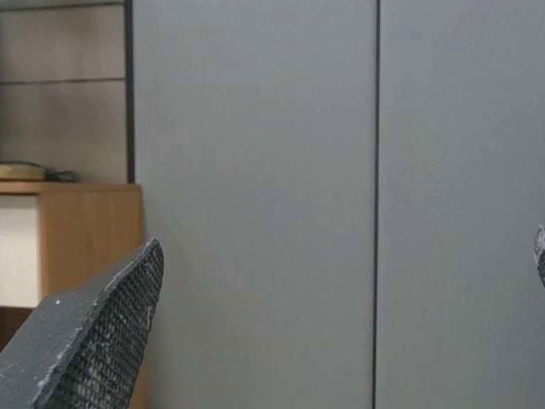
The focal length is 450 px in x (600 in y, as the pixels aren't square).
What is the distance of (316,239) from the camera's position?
94.5 cm

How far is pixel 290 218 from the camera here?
95.6cm

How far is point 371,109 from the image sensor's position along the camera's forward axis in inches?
35.01

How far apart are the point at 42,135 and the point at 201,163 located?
41.2 centimetres

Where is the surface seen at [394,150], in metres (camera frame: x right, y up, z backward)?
(0.245, 0.080, -0.892)

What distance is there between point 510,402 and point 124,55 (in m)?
1.000

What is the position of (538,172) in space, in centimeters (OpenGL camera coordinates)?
(50.6, 4.7, -81.9)

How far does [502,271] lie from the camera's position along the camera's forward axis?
85.0 centimetres

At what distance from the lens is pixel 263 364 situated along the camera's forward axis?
1.002 meters

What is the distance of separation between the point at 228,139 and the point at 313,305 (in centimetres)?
32.2

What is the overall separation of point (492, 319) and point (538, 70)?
36.8 cm

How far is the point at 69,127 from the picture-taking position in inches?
43.33

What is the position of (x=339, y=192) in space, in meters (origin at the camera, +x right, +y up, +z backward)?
(0.140, 0.018, -0.928)

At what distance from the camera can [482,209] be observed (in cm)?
85.2

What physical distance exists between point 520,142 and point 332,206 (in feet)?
1.230

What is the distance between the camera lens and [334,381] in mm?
959

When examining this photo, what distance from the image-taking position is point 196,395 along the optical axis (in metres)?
1.055

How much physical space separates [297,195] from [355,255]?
15.5 centimetres
